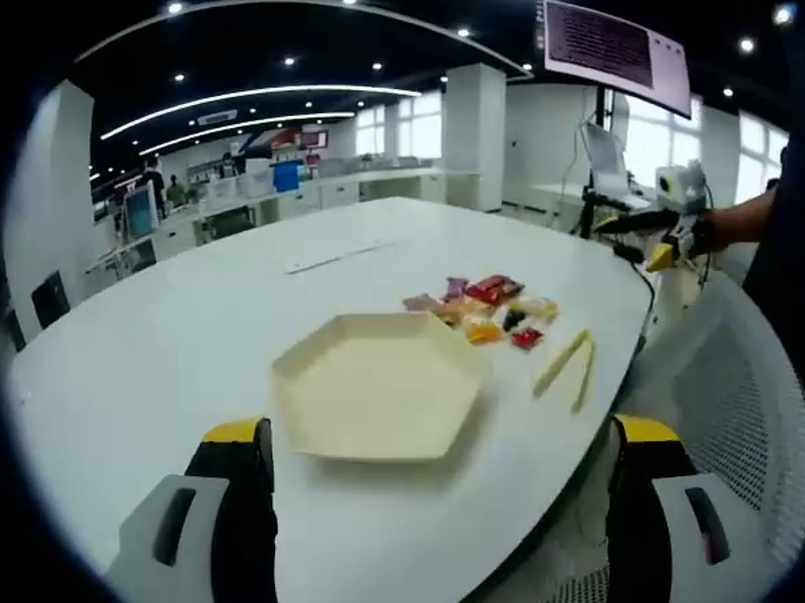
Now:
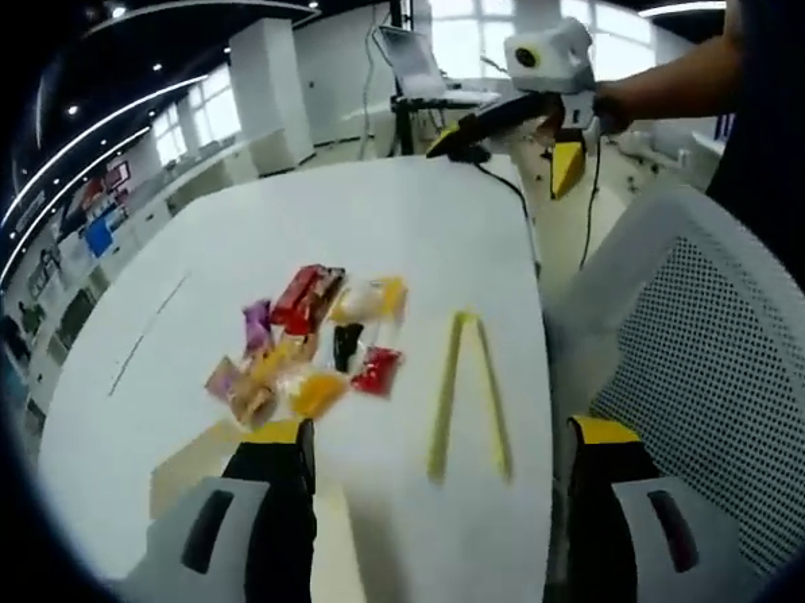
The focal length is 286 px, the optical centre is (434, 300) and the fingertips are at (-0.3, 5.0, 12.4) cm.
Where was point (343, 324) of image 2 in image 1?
[515, 310]
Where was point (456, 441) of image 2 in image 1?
[555, 385]
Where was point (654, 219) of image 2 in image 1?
[707, 301]
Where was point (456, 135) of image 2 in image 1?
[611, 224]
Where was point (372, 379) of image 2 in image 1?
[523, 340]
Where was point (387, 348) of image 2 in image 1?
[537, 331]
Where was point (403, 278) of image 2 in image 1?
[559, 306]
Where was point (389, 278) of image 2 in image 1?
[550, 302]
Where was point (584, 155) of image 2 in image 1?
[677, 255]
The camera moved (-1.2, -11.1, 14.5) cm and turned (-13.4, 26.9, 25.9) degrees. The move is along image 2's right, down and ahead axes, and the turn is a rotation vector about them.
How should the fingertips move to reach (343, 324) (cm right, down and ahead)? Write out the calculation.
In image 1: (515, 310)
Lens distortion: small
With the camera's turn undone = (515, 310) rotated by (13.4, -26.9, -25.9) degrees = (363, 237)
Parallax in y = 237 - 324 = -87 px
Pixels from centre = 237 - 300 = -63 px
Depth = (focal length * move down - pixels from centre * move ahead) / parallax = (286 * (-11.1) - (-63) * 14.5) / (-87) = (-3174.6 - (-913.5)) / (-87) = -2261.1 / (-87) = 26.0 cm
Right of the camera ≈ -8.6 cm
Down from the camera ≈ 2.3 cm
Offset = (right, down, depth) - fingertips = (-8.6, 2.3, 26.0) - (-0.3, 5.0, 12.4) = (-8.3, -2.7, 13.6) cm
Would the fingertips close on that exact spot? no
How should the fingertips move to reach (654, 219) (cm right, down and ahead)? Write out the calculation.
In image 1: (707, 301)
Lens distortion: too large to triangulate
Depth ≈ 15.0 cm
Right of the camera ≈ 15.5 cm
Down from the camera ≈ -5.7 cm
Offset = (right, down, depth) - fingertips = (15.5, -5.7, 15.0) - (-0.3, 5.0, 12.4) = (15.8, -10.7, 2.6) cm
Would the fingertips close on that exact spot? no
